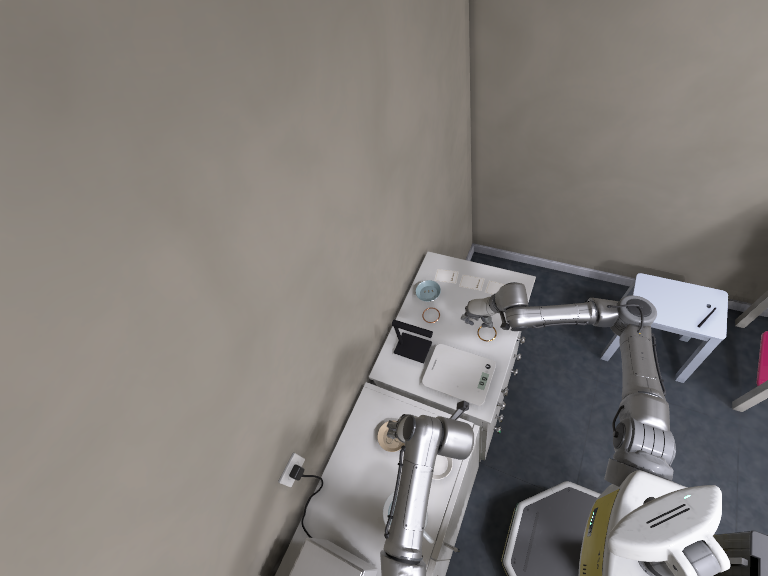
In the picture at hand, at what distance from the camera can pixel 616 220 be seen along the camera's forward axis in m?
2.02

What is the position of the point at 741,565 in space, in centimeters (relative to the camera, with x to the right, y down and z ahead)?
(63.3, 49.1, 72.2)

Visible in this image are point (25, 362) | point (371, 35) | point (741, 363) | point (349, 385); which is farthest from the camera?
point (741, 363)

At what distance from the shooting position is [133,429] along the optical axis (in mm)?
644

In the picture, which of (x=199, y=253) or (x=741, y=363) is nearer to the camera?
(x=199, y=253)

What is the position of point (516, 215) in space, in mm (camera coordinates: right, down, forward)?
(739, -404, 2273)

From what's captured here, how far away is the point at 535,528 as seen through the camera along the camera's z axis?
159.2cm

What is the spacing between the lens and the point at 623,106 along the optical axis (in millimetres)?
1566

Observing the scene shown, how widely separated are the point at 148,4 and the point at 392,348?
3.993ft

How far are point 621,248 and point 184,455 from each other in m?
2.20

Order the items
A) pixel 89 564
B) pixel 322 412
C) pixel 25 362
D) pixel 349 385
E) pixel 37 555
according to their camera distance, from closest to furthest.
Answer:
pixel 25 362 < pixel 37 555 < pixel 89 564 < pixel 322 412 < pixel 349 385

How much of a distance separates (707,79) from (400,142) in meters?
1.08

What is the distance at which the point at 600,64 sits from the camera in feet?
4.86

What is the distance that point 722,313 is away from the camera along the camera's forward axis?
1715mm

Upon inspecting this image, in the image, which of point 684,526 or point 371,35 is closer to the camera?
point 684,526

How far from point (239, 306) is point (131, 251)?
0.25m

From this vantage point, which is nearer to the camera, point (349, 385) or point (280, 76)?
point (280, 76)

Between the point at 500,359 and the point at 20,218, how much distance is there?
1.31 m

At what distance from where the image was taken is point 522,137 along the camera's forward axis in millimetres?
1857

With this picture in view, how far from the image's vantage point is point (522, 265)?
2.55 metres

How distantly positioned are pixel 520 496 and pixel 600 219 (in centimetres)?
139.7

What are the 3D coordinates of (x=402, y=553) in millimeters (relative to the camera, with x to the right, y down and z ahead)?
(33, 476, 731)

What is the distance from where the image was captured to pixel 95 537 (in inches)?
24.84
